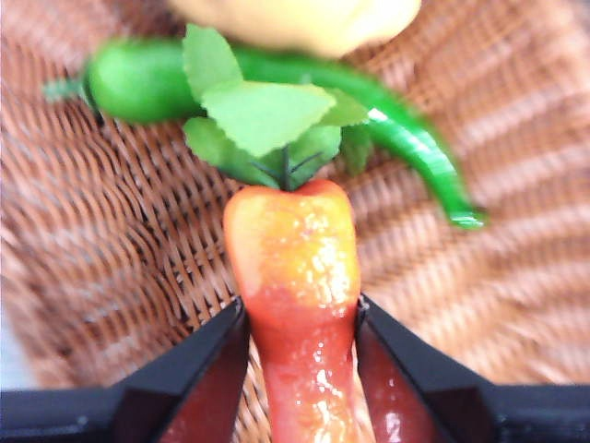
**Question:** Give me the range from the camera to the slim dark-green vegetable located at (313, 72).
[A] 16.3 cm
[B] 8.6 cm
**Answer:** [A] 16.3 cm

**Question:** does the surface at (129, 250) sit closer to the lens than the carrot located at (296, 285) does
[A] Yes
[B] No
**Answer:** [B] No

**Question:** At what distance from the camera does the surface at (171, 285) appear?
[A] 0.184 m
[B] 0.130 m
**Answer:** [A] 0.184 m

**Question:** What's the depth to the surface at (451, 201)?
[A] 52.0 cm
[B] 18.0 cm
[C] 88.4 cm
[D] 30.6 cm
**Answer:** [B] 18.0 cm

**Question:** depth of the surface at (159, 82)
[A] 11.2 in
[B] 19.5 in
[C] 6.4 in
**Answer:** [C] 6.4 in

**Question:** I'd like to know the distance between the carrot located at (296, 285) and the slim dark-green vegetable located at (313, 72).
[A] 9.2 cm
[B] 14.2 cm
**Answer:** [A] 9.2 cm

